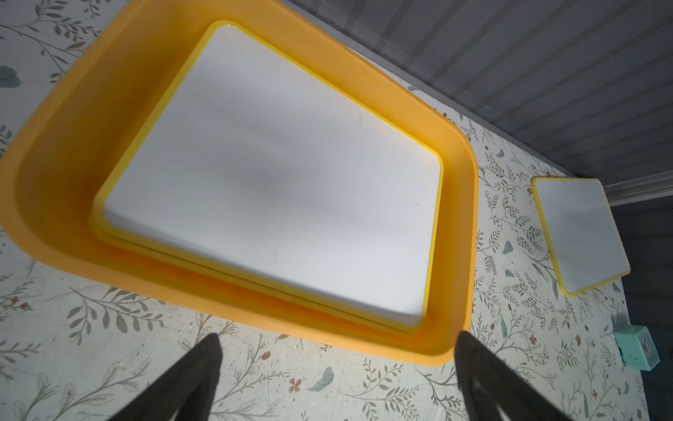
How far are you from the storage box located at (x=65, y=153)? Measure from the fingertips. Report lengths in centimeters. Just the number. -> 19.6
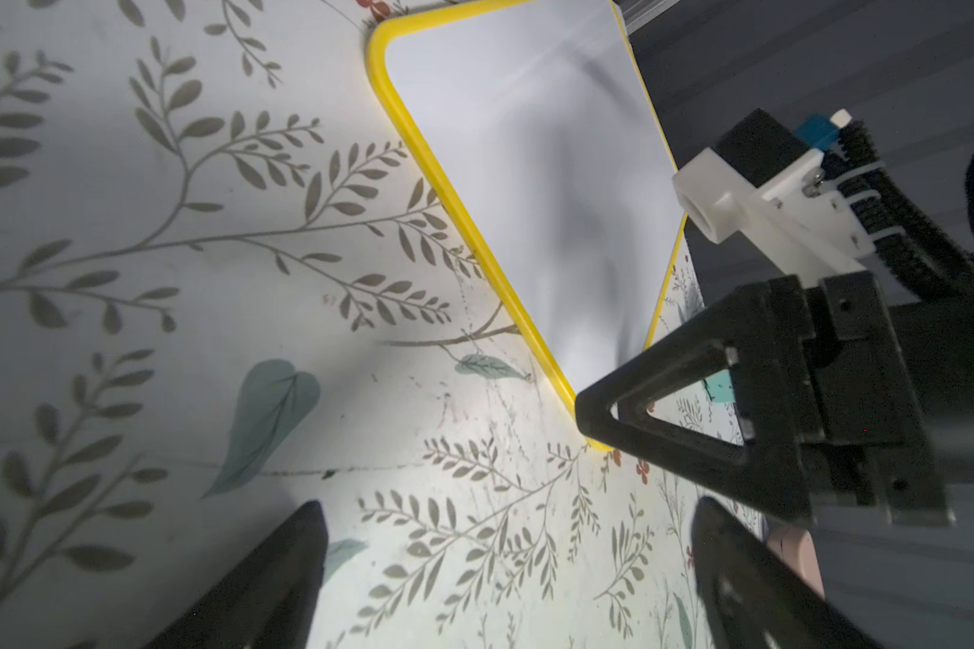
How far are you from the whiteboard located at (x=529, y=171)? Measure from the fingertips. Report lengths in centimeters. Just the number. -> 15.6
